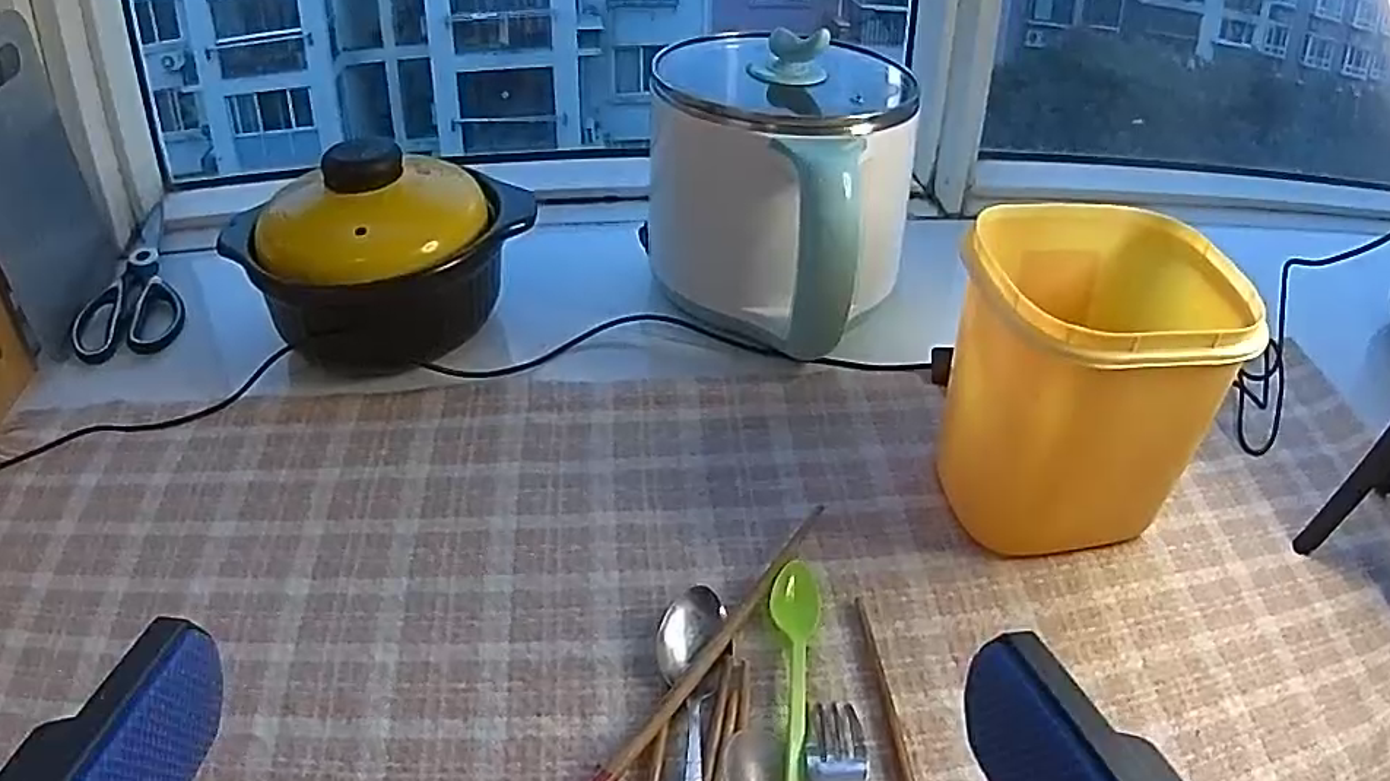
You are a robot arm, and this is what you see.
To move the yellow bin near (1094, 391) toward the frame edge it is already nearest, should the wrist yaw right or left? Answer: left
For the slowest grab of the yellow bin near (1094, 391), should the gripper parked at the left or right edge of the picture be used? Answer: left
